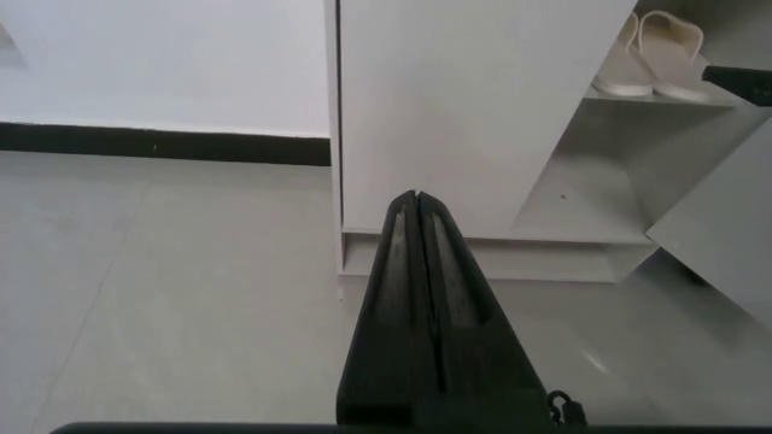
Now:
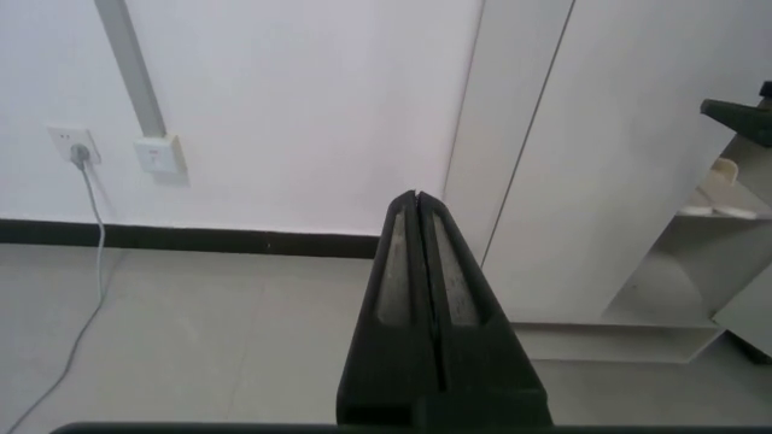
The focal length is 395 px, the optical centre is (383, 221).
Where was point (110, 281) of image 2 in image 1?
out of view
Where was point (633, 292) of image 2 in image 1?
[560, 201]
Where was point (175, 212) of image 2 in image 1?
[24, 104]
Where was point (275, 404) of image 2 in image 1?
[129, 319]
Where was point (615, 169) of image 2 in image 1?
out of view
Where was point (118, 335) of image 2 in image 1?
out of view
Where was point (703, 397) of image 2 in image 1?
[632, 322]
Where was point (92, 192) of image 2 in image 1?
out of view
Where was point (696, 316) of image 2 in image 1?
[630, 231]
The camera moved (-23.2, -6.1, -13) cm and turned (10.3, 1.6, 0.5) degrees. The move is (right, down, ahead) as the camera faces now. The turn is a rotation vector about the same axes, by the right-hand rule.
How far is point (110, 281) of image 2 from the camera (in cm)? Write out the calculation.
In image 1: out of view, so can't triangulate
Depth by eye ≈ 86.4 cm
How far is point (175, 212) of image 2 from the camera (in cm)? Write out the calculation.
In image 1: (24, 104)
Lens distortion: small
Corrected for the turn = (24, 104) rotated by (-10.3, -1.6, -0.5) degrees = (16, 179)
Shift in x = 16 − 175 = -159 px
Pixels from centre = 16 − 383 = -367 px
Depth = (focal length × move right − pixels from centre × move ahead) / shift = (395 × (-23.2) − (-367) × (-13)) / (-159) = (-9164 − 4771) / (-159) = -13935 / (-159) = 87.6 cm
